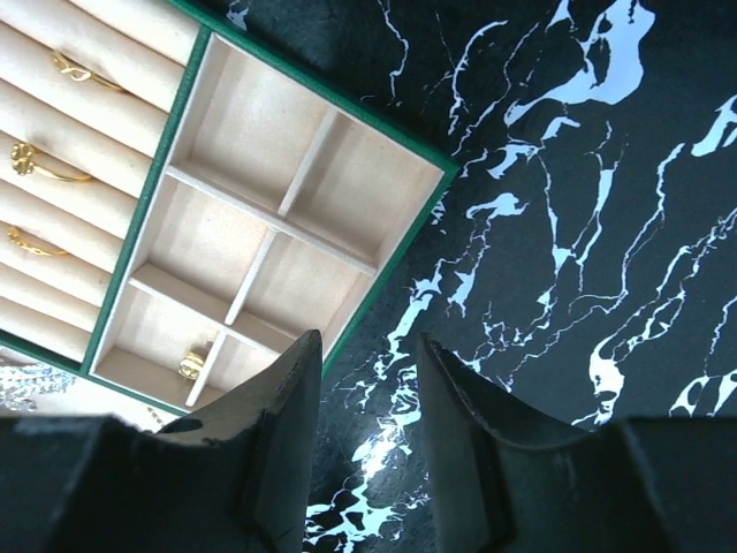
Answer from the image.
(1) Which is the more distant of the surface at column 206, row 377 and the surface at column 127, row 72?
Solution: Of the surface at column 206, row 377 and the surface at column 127, row 72, the camera is farther from the surface at column 206, row 377.
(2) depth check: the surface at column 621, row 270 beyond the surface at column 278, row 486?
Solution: Yep.
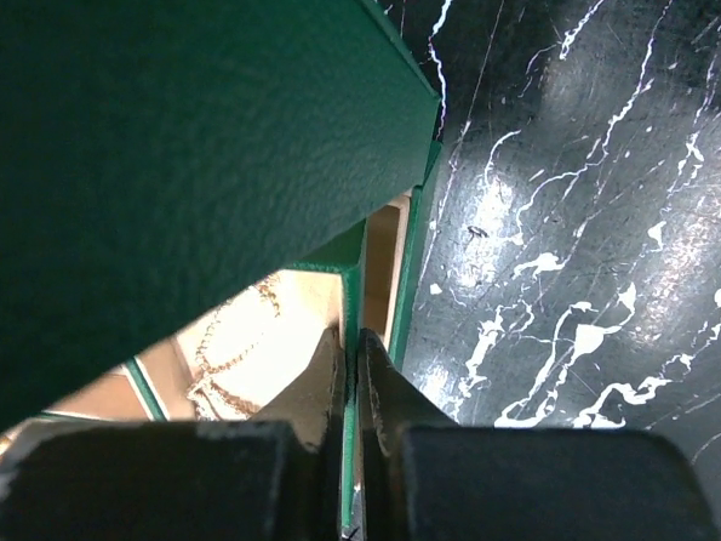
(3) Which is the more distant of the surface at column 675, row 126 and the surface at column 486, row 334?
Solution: Of the surface at column 675, row 126 and the surface at column 486, row 334, the camera is farther from the surface at column 486, row 334.
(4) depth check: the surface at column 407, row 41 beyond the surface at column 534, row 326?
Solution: Nope.
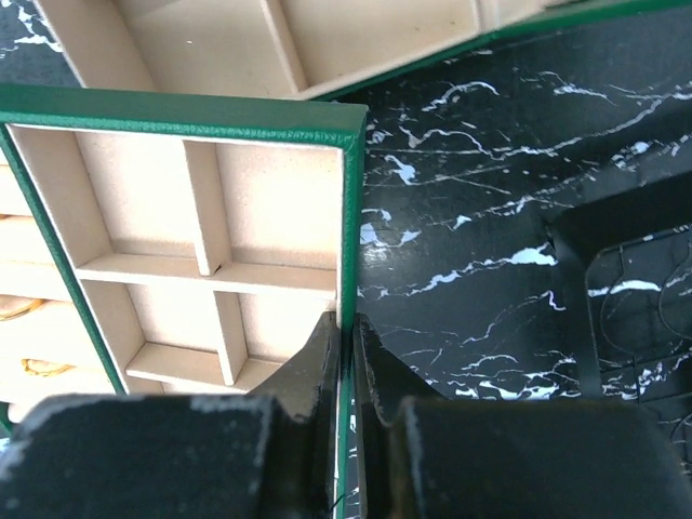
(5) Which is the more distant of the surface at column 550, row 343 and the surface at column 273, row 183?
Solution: Of the surface at column 550, row 343 and the surface at column 273, row 183, the camera is farther from the surface at column 550, row 343.
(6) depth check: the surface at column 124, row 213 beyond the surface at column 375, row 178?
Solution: Nope.
